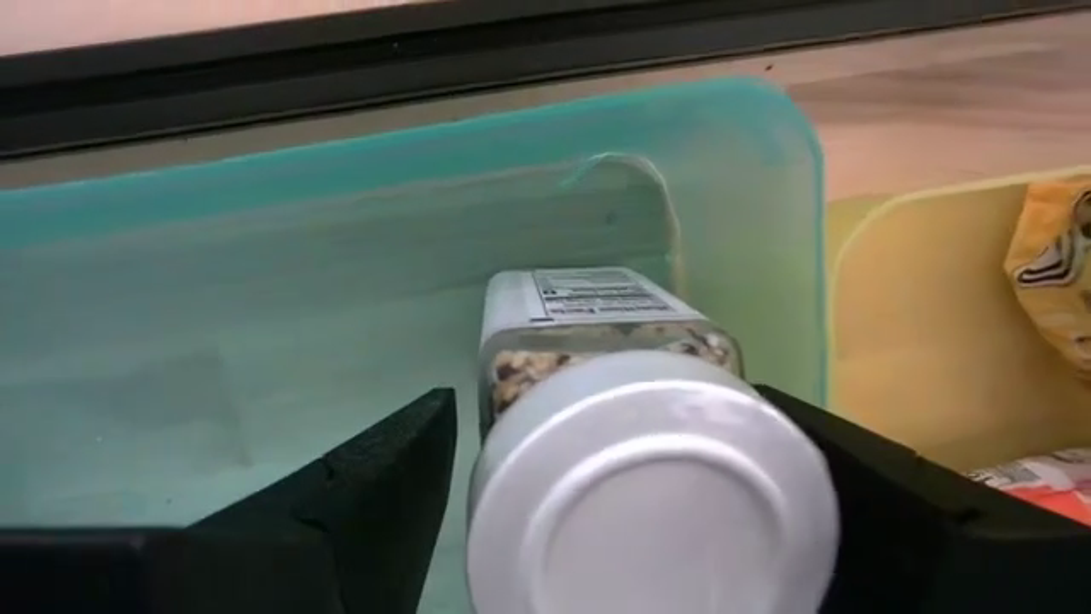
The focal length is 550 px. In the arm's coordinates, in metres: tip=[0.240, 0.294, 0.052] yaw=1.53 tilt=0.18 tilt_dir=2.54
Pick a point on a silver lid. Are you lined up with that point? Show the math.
Silver lid: at (650, 500)
Where the gripper would land: (601, 409)
Error right in the image ≈ -0.002 m
Error up in the image ≈ 0.006 m, ignoring height (the point only appears below the landing spot because of the viewpoint)
Image right, in the arm's axes = (cos(yaw), sin(yaw)) = (cos(1.53), sin(1.53)) = (0.041, 0.999)
Image up, in the arm's axes = (-sin(yaw), cos(yaw)) = (-0.999, 0.041)
Move = error right · image right + error up · image up = -0.002 · (0.041, 0.999) + 0.006 · (-0.999, 0.041) = (-0.006, -0.002) m
Target = tip + move = (0.240, 0.294) + (-0.006, -0.002) = (0.234, 0.292) m
Length of the move = √((-0.006)² + (-0.002)²) = 0.006 m
Lined up (within 0.02 m)? 0.006 < 0.02, so yes
